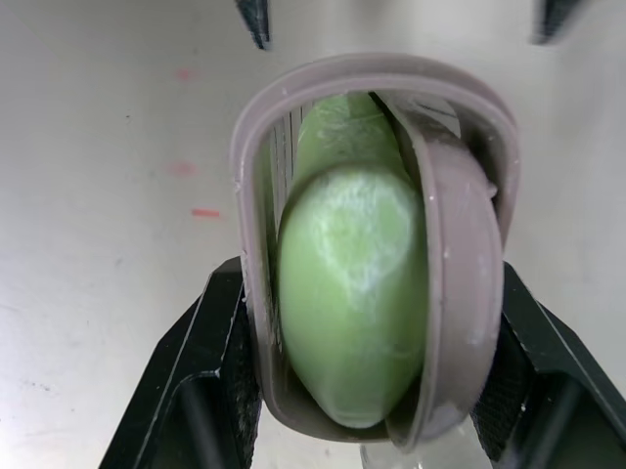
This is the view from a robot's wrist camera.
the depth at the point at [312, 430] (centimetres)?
Somewhere near 7 centimetres.
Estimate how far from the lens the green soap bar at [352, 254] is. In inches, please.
Somewhere near 2 inches.
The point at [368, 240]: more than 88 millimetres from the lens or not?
no
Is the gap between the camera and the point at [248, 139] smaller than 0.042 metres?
no
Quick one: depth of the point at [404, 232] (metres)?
0.05 metres.
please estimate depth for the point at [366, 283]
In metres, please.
0.05 metres from the camera.
